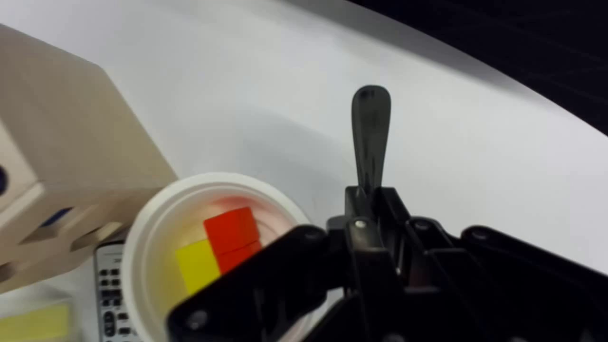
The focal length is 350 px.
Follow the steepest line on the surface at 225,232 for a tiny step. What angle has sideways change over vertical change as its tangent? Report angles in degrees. around 76°
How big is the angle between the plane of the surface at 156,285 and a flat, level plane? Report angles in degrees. around 65°
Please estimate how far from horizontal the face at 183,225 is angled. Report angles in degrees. around 60°
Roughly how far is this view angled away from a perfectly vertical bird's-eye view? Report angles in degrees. around 8°
